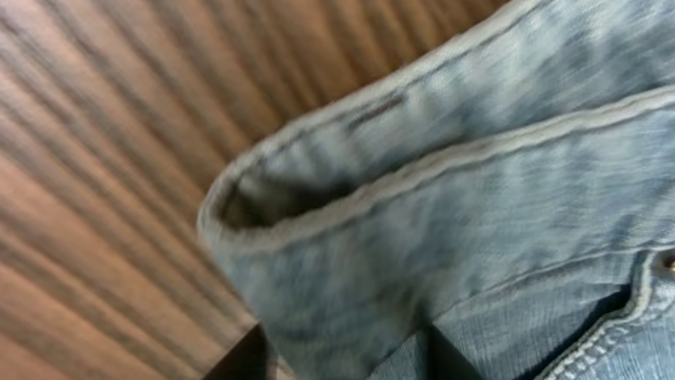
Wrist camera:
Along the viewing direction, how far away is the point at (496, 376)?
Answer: Roughly 4.9 in.
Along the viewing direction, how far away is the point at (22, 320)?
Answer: Roughly 3.8 in.
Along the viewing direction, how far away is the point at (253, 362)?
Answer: Roughly 2.9 in.
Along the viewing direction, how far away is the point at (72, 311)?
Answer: Roughly 3.8 in.
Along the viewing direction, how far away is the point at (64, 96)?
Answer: Roughly 2.9 in.
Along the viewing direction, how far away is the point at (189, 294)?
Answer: Roughly 3.9 in.
